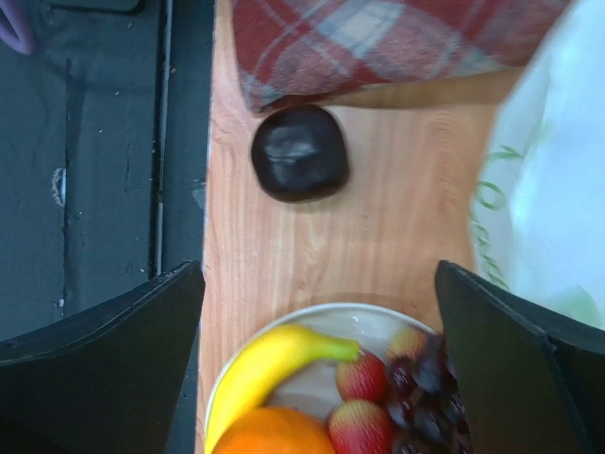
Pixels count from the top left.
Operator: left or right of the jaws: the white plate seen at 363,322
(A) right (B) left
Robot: (A) right
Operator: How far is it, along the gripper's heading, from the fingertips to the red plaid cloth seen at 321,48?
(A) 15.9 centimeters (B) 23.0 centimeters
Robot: (A) 15.9 centimeters
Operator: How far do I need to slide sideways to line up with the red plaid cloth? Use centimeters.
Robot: 0.1 centimeters right.
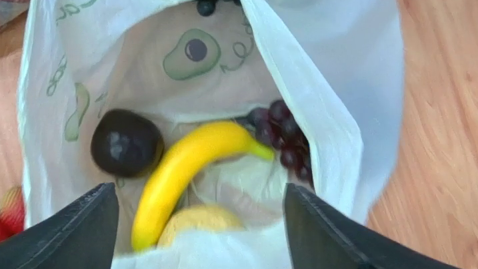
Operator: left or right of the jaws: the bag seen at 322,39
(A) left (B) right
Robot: (B) right
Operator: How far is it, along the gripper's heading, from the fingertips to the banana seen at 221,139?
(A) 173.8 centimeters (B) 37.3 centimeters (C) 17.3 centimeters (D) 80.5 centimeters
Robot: (C) 17.3 centimeters
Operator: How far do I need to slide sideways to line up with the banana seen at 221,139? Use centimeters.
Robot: 1.8 centimeters right.
